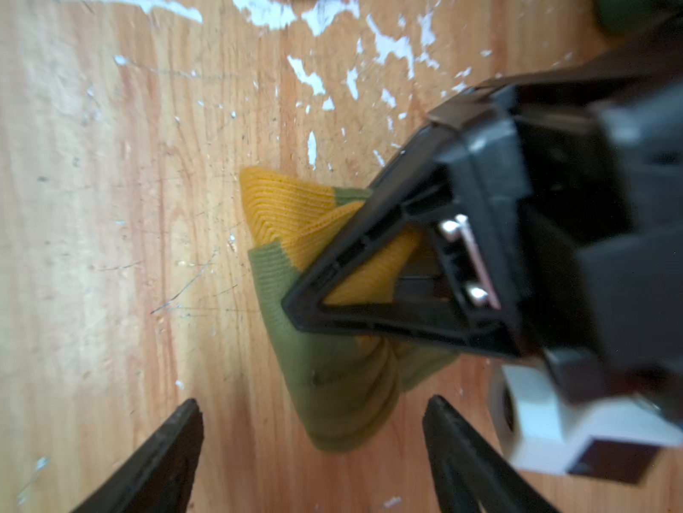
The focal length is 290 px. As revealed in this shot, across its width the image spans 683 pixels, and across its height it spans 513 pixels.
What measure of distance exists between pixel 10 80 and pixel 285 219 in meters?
0.110

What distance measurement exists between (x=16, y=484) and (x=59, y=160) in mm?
117

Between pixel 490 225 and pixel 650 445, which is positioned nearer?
pixel 490 225

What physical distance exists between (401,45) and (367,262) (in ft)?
0.423

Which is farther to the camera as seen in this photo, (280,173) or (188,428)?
(280,173)

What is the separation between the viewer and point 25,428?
100 mm

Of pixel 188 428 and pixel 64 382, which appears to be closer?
pixel 188 428

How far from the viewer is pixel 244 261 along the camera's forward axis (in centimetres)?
13.0

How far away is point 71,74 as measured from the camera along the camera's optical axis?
98 mm

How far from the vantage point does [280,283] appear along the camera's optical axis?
10.7cm

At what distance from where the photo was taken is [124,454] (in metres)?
0.115

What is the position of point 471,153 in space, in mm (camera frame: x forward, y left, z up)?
(65, -28, 21)

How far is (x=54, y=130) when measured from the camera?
0.317 feet

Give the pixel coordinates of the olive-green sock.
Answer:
(336, 390)

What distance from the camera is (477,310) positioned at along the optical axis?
85 millimetres

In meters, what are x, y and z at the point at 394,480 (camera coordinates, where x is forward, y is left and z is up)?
(0.177, -0.030, -0.124)

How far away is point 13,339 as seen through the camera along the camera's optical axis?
3.77 inches

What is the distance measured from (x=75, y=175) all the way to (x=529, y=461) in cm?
20.5
